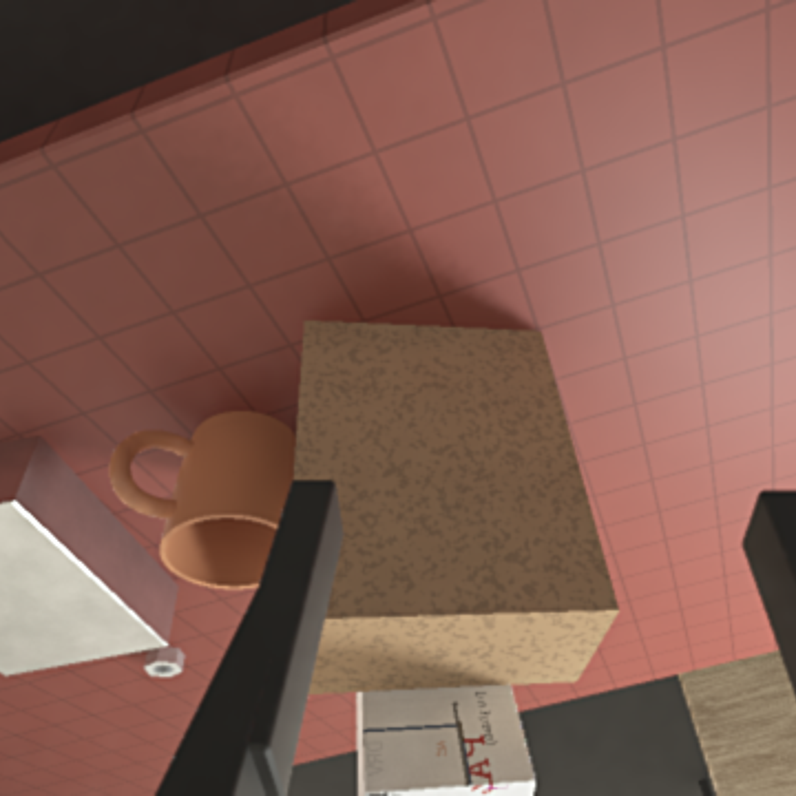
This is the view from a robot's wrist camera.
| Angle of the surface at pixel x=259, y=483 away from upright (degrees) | 2 deg |
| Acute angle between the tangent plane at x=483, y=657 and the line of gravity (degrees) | 90 deg |
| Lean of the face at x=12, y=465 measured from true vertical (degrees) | 0 deg |
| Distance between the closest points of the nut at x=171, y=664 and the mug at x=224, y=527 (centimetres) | 23.1 centimeters |
